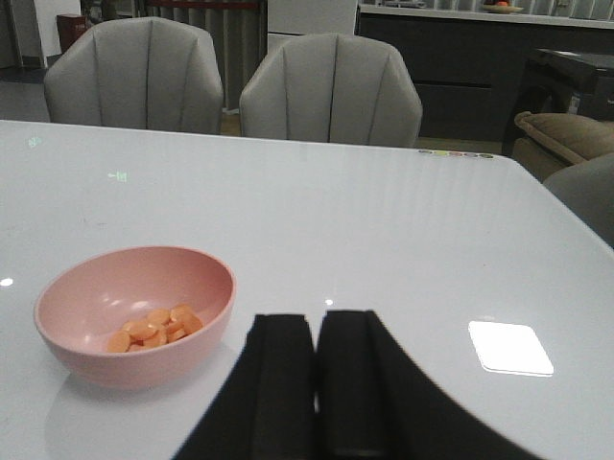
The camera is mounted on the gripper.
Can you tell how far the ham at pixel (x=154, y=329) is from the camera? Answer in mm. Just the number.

362

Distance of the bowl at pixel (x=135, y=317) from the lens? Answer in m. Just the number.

0.381

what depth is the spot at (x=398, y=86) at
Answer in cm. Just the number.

121.0

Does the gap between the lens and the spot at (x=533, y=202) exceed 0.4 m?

yes

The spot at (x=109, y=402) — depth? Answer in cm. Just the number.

32.2

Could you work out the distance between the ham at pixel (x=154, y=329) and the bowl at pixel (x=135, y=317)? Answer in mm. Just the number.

29

